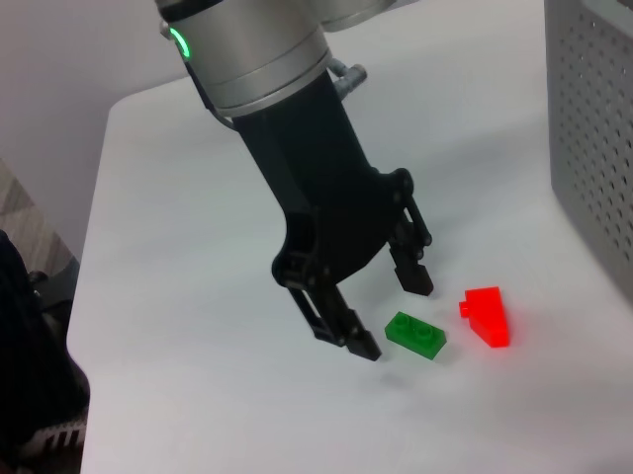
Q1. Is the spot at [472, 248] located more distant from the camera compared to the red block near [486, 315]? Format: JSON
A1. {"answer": true}

